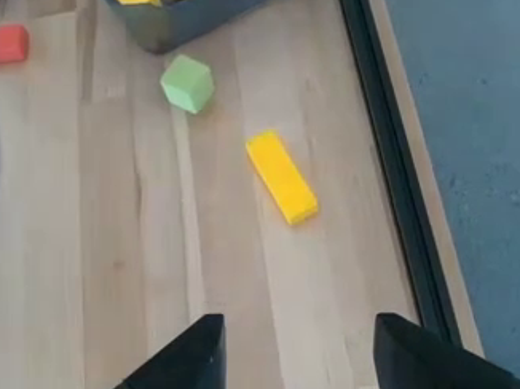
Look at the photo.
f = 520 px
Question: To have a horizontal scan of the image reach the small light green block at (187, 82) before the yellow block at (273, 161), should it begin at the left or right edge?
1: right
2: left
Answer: 2

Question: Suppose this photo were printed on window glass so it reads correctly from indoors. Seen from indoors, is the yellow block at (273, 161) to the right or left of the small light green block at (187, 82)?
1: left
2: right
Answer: 2

